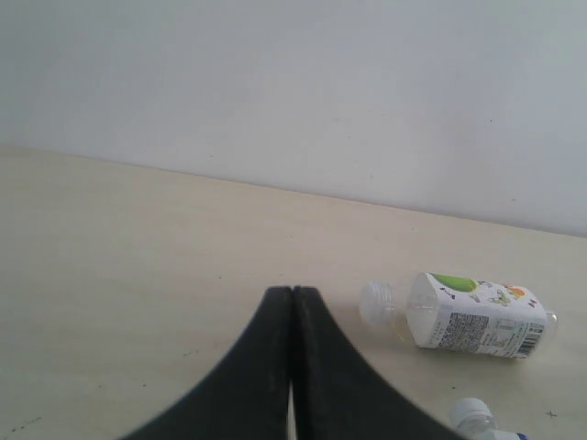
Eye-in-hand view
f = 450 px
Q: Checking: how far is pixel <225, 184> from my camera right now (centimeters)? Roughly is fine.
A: 68
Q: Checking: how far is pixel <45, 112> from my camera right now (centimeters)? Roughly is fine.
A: 63
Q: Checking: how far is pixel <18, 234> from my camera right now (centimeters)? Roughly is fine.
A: 47
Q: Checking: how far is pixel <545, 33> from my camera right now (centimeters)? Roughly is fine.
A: 62
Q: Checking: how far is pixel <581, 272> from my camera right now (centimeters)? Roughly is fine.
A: 66
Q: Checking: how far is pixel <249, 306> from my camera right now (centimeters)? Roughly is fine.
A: 44
